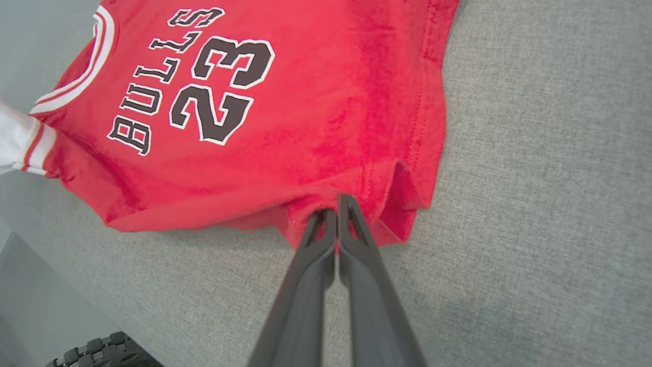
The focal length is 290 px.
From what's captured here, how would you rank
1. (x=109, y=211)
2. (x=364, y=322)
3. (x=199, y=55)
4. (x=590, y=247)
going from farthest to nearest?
(x=199, y=55), (x=109, y=211), (x=590, y=247), (x=364, y=322)

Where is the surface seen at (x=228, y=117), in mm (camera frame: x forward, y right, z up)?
(207, -70, 48)

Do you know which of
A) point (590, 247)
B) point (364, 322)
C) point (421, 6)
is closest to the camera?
point (364, 322)

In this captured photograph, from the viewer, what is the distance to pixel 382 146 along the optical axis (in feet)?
0.502

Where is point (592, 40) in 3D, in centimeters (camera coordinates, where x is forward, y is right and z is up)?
(14.5, 14.3, 7.7)

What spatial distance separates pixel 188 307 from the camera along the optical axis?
0.649 feet

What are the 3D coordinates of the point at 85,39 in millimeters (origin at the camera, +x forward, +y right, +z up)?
(357, -313, 187)

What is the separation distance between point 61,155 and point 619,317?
13.98 inches

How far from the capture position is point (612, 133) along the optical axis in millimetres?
130

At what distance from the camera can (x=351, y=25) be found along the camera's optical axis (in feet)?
0.622

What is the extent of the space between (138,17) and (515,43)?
1.175 ft

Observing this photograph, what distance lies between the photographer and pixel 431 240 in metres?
0.145

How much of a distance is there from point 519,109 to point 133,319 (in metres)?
0.305

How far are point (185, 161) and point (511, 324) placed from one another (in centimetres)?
21.9

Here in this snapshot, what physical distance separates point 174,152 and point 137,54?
0.466 ft

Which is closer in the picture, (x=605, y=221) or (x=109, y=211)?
(x=605, y=221)

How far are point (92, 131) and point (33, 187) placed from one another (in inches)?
5.67

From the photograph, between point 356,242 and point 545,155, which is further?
point 545,155

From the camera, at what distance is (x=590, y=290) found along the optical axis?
0.388 feet

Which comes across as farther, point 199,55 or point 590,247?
point 199,55

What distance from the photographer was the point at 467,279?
136 millimetres

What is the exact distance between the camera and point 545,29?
0.509 ft

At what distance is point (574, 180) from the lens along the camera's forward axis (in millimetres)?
131
